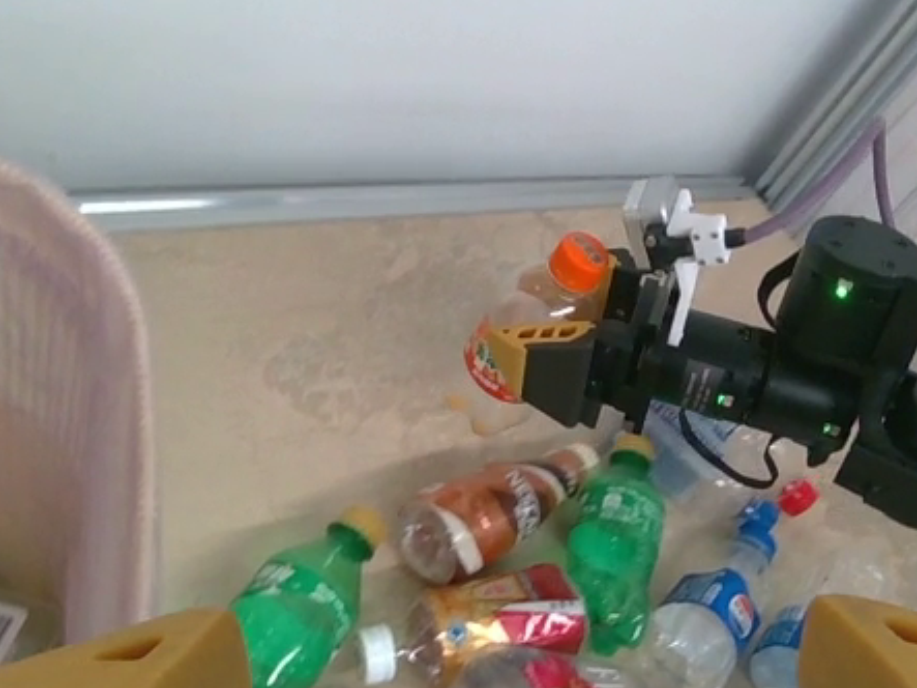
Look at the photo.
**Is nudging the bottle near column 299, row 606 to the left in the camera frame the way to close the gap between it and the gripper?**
no

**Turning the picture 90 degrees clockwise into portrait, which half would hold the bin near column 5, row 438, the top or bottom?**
top

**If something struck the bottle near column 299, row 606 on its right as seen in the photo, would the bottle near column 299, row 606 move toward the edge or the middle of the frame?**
the edge

